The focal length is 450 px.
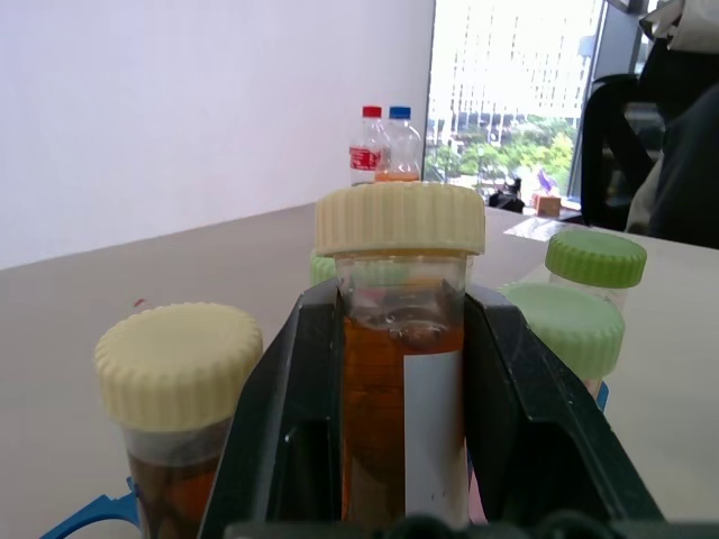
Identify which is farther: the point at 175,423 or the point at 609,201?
the point at 609,201

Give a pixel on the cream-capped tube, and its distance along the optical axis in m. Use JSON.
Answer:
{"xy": [179, 394], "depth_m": 0.084}

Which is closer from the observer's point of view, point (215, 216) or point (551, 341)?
point (551, 341)

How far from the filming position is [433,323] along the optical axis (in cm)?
8.1

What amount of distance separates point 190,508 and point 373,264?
69 millimetres

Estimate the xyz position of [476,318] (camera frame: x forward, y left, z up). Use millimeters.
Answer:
(82, -22, -9)

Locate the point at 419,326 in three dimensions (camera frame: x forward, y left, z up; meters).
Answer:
(0.080, -0.011, -0.010)

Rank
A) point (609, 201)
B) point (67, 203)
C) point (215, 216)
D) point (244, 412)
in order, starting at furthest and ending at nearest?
point (609, 201), point (215, 216), point (67, 203), point (244, 412)

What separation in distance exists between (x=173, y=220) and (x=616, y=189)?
963 millimetres

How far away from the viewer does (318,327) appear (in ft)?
0.26

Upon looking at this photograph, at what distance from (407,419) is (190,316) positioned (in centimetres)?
5.3

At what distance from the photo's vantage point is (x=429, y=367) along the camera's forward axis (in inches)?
3.14

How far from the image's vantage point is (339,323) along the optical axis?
0.08 m

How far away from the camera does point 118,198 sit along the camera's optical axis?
0.54m

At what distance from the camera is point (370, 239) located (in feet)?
0.25

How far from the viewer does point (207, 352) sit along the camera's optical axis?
88mm

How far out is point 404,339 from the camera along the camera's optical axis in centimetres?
8.0
